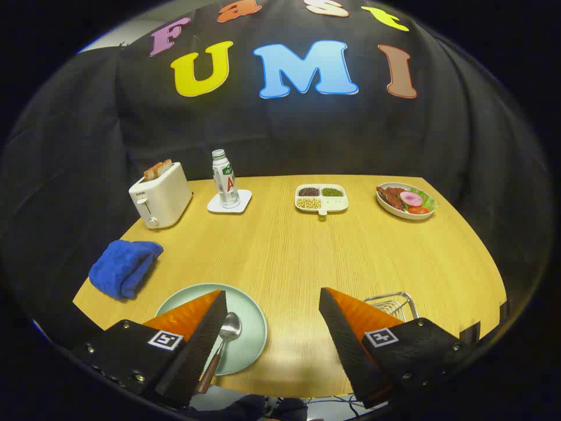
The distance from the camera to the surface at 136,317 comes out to 234 mm.
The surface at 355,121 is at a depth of 543 mm.
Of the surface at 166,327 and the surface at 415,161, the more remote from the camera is the surface at 415,161.
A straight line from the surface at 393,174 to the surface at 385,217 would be 327 mm long.
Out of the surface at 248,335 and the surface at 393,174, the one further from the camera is the surface at 393,174.
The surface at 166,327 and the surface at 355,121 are 700 mm apart.
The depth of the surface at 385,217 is 427 mm.
